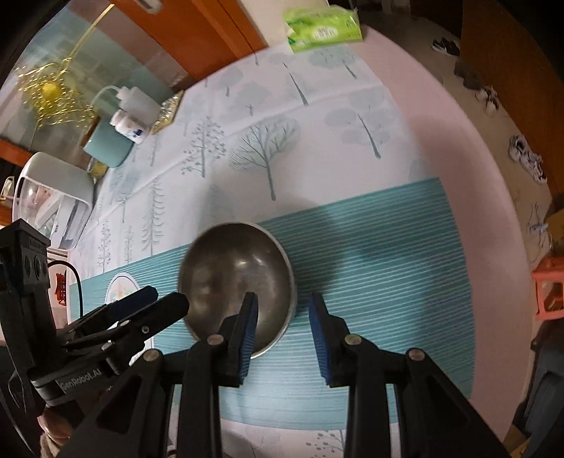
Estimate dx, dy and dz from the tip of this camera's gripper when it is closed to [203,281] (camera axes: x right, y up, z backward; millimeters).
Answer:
(-73, 1, -55)

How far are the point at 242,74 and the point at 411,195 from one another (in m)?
0.361

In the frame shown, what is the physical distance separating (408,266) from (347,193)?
0.090 meters

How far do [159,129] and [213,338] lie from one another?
0.471 m

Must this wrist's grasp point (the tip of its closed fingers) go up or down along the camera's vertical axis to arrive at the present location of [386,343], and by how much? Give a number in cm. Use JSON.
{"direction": "down", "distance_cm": 5.2}

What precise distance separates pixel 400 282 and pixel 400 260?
0.062 feet

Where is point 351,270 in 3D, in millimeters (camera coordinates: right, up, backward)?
(61, -25, -184)

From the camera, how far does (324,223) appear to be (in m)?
0.202

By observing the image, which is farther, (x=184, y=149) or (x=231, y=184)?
(x=184, y=149)

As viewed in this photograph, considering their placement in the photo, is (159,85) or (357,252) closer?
(357,252)

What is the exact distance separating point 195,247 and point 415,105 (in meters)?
0.294

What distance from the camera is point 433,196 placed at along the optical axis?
0.547 feet

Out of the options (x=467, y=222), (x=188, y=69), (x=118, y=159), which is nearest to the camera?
(x=467, y=222)

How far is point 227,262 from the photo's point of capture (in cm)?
18.6

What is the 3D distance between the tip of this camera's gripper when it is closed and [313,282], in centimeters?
7.1

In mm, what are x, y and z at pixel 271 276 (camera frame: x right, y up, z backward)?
(-9, -27, -174)

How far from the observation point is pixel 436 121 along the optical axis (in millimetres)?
173

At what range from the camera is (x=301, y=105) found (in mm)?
242

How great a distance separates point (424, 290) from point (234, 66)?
49.8 cm

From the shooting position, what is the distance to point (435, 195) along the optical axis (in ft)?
0.545

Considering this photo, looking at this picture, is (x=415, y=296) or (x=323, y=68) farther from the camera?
(x=323, y=68)

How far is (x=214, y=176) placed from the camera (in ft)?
0.874

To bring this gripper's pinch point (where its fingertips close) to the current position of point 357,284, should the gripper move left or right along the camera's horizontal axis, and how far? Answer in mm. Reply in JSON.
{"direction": "right", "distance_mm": 64}

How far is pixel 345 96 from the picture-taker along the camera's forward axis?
22.2cm

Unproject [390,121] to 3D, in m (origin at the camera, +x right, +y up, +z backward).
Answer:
(0.122, 0.139, -0.195)

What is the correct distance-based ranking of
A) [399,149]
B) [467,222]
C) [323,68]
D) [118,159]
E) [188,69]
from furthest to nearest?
[118,159], [188,69], [323,68], [399,149], [467,222]

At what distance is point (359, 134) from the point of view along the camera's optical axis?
0.206 meters
